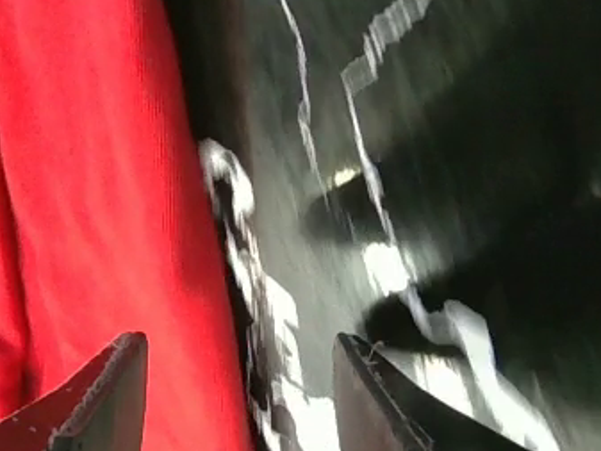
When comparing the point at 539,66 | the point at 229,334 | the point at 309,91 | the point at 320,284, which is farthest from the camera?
the point at 229,334

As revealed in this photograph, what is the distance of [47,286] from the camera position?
20.1 cm

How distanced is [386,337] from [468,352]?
1.8 cm

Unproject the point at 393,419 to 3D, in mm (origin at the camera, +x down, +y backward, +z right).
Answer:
(27, -96, 13)

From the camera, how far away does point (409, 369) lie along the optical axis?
0.146m

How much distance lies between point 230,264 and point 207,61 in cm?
5.0

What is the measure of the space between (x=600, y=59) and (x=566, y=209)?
23 millimetres

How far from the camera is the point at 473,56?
0.109m

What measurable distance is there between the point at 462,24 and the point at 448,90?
0.011 m

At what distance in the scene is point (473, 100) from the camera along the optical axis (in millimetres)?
112

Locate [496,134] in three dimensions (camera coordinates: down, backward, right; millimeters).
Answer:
(-14, -112, 30)

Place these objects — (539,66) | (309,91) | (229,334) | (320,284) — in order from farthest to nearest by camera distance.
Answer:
(229,334)
(320,284)
(309,91)
(539,66)

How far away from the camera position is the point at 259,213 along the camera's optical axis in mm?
153

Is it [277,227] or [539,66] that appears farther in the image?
[277,227]

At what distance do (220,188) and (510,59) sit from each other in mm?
74

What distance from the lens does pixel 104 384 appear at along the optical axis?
10.9 centimetres

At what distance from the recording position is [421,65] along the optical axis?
11.5cm

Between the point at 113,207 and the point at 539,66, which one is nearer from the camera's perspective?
the point at 539,66

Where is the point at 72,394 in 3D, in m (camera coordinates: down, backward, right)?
(0.026, -0.103, -0.035)

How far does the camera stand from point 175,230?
0.511 feet

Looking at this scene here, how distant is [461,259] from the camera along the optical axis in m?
0.126

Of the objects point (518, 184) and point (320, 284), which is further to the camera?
point (320, 284)
